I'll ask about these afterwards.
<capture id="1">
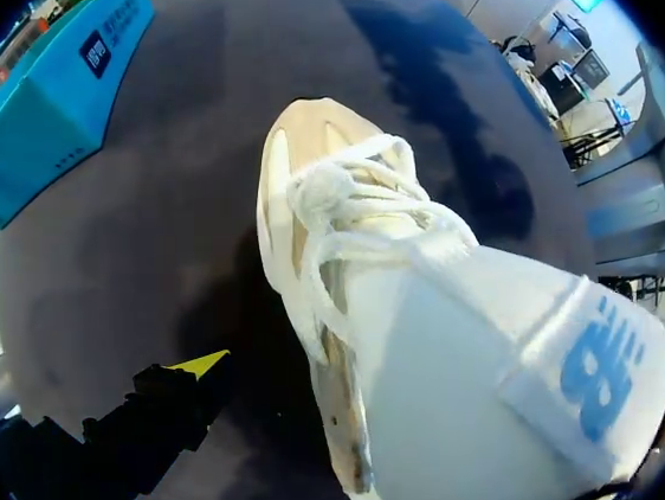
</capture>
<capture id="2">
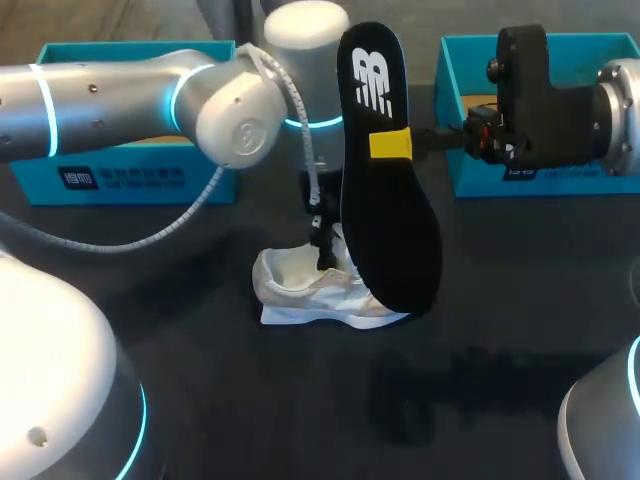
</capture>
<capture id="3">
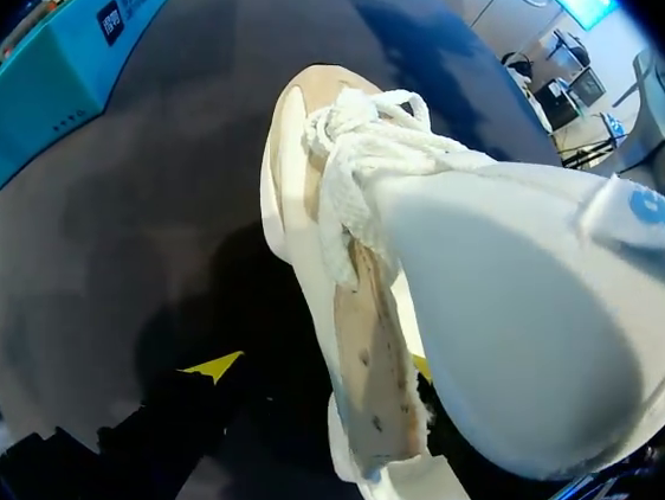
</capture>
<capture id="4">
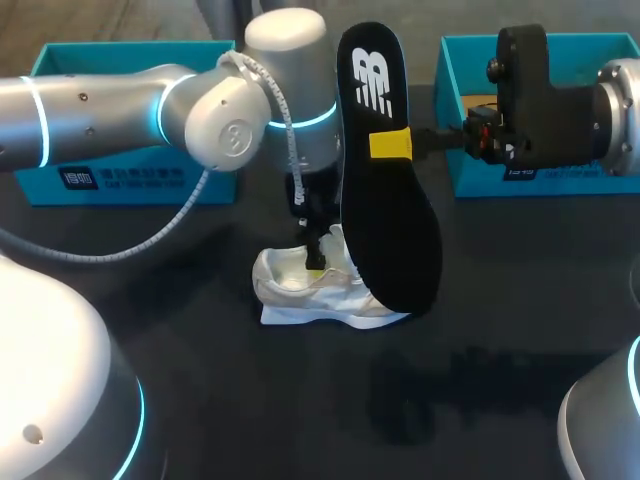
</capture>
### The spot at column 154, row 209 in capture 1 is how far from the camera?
16.1 cm.

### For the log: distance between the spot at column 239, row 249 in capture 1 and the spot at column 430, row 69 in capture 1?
30.0 cm.

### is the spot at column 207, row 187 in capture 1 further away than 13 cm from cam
Yes.

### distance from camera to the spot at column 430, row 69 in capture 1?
23.4 cm.

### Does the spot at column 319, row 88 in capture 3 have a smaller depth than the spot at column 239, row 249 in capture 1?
Yes.

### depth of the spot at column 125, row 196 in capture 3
13.8 cm.

